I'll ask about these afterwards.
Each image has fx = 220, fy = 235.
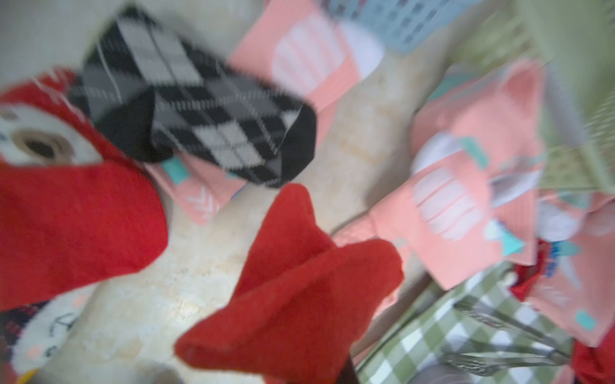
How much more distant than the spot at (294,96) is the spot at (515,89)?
It's 0.028 metres deeper.
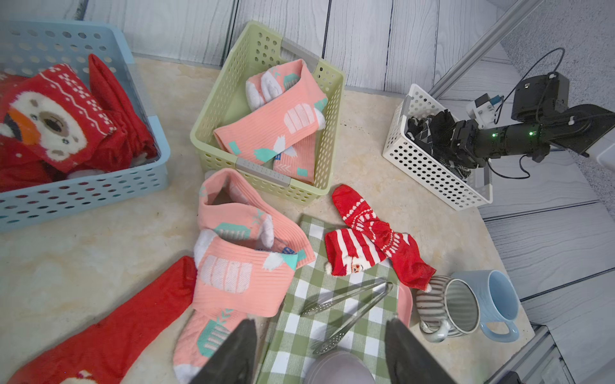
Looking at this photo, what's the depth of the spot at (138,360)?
Approximately 0.252 metres.
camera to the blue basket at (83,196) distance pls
Somewhere near 0.247 metres.
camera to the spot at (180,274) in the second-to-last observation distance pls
Estimated at 0.183 metres.
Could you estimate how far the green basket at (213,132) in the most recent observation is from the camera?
The camera is 0.352 metres from the green basket at (213,132) in the most recent observation.
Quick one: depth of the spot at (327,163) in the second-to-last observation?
0.219 metres from the camera.
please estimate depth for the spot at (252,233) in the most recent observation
About 0.315 metres from the camera.
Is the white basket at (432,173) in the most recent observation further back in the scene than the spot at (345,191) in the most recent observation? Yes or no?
Yes
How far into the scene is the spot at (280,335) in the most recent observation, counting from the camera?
Looks like 0.300 metres.
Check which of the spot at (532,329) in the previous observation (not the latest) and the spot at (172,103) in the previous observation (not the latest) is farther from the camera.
The farther one is the spot at (532,329) in the previous observation (not the latest).
